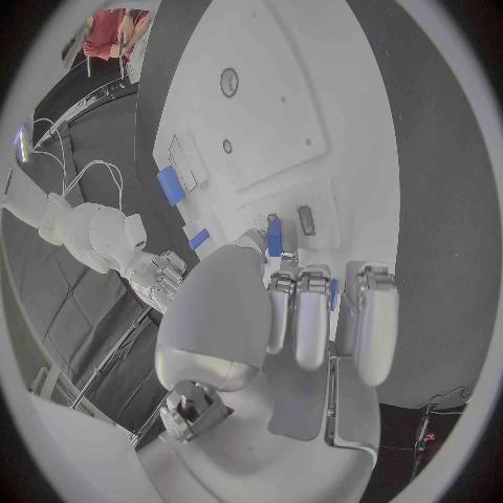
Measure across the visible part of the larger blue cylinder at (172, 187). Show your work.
True span ~ 6.2 cm
Edges: (162, 168), (179, 201)
Span in the image = sqrt((179 - 162)**2 + (201 - 168)**2) = 37 px
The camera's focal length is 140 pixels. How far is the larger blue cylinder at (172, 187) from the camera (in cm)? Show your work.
Distance from the camera = focal length * true span / span in the image = 140 * 6.2 / 37 = 23.5 cm
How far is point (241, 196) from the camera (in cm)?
17.2
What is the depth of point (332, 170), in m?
0.096
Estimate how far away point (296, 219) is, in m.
0.133
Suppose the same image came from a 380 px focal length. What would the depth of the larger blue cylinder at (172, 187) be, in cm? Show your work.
Distance from the camera = focal length * true span / span in the image = 380 * 6.2 / 37 = 63.7 cm
